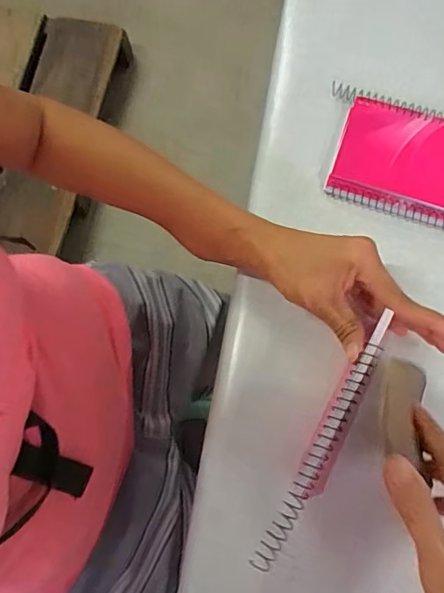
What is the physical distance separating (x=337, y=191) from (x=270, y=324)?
0.418 feet

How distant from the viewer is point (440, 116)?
414 millimetres

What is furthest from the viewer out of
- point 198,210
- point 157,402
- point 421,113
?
point 157,402

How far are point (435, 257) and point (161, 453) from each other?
1.139 feet

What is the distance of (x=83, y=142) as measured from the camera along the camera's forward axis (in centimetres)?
39.1

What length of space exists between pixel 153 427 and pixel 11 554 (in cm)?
17.8

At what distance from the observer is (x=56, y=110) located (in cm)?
40.0

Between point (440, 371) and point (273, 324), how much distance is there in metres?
0.14

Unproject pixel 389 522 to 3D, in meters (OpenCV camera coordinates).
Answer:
(0.127, 0.169, 0.377)

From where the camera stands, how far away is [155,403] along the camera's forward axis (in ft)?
1.86

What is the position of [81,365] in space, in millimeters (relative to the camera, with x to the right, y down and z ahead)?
(-128, 62, 476)

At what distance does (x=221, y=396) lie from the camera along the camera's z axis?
0.40 m

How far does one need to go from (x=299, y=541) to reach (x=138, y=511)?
8.15 inches

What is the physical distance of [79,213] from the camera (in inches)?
52.61

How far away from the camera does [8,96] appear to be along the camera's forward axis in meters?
0.38

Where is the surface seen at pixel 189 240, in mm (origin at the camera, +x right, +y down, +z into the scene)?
(-25, -45, 394)

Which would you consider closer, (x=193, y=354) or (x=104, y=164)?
(x=104, y=164)

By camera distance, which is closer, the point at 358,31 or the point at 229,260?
the point at 229,260

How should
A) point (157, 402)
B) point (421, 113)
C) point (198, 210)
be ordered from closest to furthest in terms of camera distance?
1. point (198, 210)
2. point (421, 113)
3. point (157, 402)

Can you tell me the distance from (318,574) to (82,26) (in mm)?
1423

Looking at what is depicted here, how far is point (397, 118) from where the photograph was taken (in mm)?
416

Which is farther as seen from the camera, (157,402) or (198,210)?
(157,402)

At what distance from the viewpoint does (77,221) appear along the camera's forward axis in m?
1.34
